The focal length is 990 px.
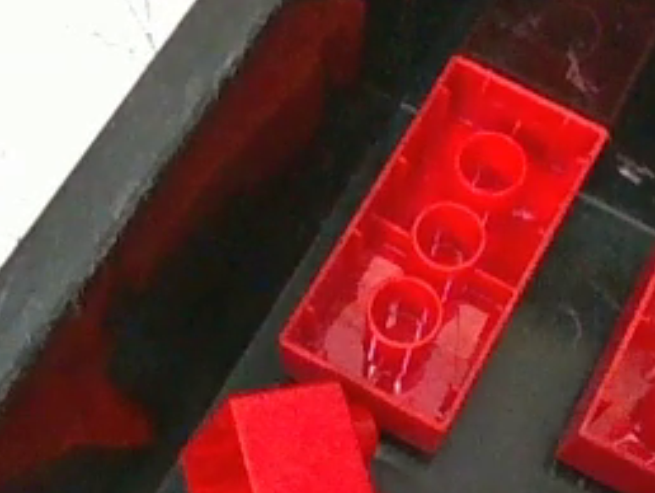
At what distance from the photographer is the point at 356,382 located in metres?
0.161

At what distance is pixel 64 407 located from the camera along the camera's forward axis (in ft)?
0.410

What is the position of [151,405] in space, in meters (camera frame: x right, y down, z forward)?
(-0.027, 0.025, 0.154)

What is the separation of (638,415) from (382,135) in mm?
75

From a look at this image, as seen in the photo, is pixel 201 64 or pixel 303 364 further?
pixel 303 364

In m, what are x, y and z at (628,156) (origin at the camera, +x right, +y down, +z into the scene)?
(0.055, -0.016, 0.181)

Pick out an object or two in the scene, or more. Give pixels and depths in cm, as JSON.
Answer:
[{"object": "black bin", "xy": [46, 232], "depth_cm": 11.5}]

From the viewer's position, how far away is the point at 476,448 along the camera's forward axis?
0.178 meters

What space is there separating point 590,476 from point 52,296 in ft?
0.345

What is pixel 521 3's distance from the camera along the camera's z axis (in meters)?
0.166

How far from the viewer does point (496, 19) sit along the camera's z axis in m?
0.172

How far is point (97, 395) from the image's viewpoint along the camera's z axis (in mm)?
133

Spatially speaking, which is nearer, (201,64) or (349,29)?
(201,64)

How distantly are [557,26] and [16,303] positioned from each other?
100 millimetres

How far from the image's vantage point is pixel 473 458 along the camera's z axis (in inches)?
6.97

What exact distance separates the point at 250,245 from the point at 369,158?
46 mm

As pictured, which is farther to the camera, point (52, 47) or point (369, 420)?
point (52, 47)

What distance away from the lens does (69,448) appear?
13.2cm
